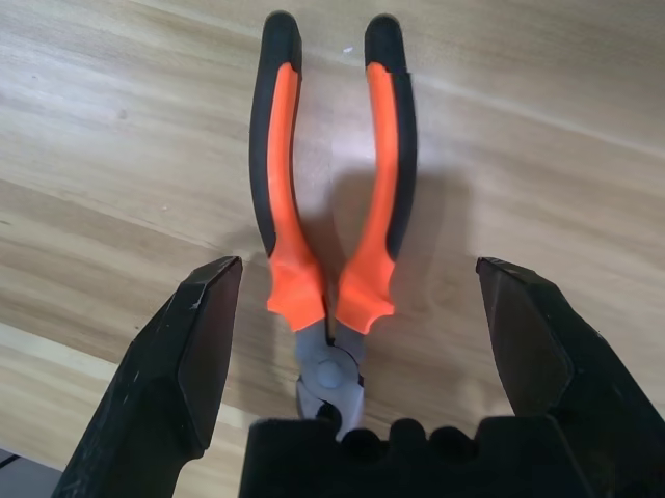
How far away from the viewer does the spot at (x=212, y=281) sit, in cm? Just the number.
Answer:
10.5
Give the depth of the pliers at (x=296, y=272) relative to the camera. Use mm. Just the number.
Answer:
134
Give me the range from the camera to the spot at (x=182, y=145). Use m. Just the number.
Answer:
0.152
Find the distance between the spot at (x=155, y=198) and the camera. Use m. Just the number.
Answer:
0.155
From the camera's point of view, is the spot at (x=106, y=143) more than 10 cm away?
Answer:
yep
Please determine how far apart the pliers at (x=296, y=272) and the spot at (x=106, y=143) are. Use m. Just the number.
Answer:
0.091
